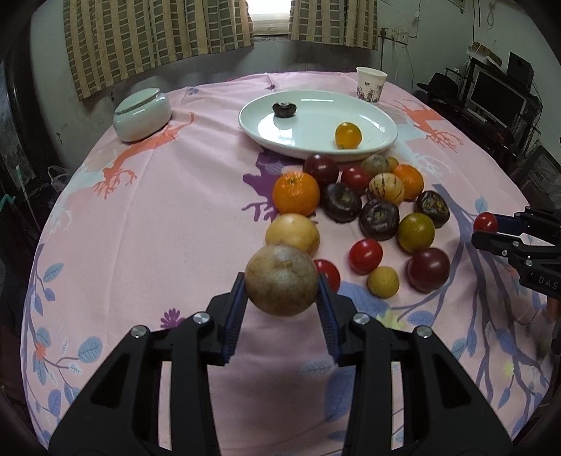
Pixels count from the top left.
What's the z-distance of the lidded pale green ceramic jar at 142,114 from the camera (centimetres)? 31.8 cm
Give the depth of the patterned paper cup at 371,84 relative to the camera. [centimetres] 36.7 cm
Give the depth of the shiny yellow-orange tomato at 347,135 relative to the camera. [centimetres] 25.9 cm
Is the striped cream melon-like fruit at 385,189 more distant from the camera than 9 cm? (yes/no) yes
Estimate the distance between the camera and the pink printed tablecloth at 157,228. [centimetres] 21.1 cm
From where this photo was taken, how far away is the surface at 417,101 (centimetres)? 43.8 cm
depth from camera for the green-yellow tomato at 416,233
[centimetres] 16.6 cm
